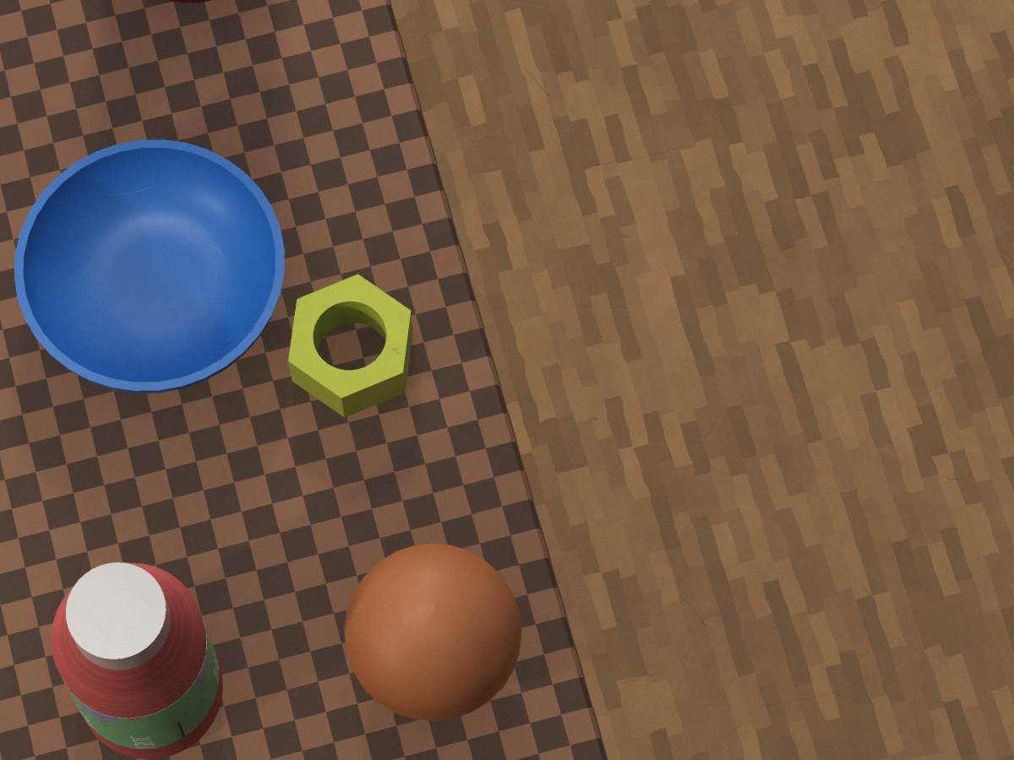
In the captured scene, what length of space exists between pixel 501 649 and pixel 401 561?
42 mm

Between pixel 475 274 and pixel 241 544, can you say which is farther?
pixel 475 274

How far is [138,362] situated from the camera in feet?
3.56

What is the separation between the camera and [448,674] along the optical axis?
1.00 metres

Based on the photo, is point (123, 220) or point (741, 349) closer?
point (123, 220)

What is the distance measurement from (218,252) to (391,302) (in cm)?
6.7

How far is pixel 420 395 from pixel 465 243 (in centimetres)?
74.1

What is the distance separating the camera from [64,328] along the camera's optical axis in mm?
1084

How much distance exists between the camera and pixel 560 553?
69.32 inches

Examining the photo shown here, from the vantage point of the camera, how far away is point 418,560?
1.01m

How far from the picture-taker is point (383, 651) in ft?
3.30

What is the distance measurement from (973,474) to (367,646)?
823mm

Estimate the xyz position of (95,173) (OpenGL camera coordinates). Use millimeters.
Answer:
(-140, 70, -1093)

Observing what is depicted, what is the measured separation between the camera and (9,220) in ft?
3.64

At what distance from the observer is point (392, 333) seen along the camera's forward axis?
107.2 cm

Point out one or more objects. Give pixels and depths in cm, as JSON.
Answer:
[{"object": "nut", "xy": [340, 311], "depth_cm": 108.3}, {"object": "ball", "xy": [433, 632], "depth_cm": 100.0}]

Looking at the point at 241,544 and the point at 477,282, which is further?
the point at 477,282

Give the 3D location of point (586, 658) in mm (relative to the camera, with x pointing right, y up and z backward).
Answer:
(43, -151, -1741)
